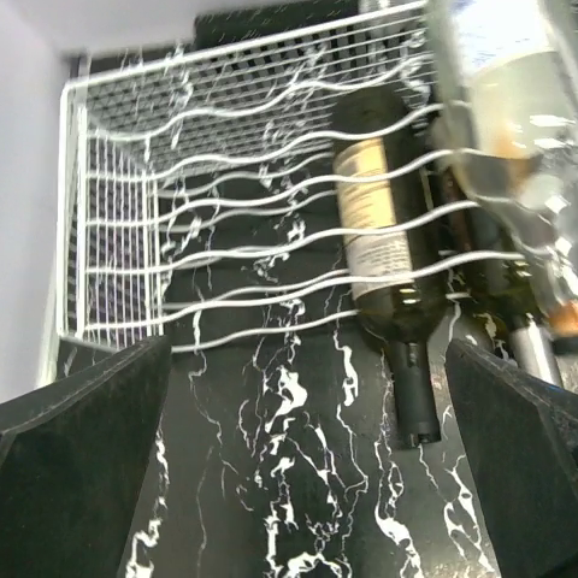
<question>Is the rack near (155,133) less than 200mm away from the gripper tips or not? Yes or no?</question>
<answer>no</answer>
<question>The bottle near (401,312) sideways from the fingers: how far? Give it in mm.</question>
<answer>Maybe 69mm right.</answer>
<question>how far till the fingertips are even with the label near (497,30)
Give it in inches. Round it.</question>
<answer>8in along the approach axis.</answer>
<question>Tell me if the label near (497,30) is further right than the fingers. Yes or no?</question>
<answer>yes</answer>
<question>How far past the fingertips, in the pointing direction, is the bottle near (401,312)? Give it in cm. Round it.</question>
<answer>Estimated 14cm.</answer>
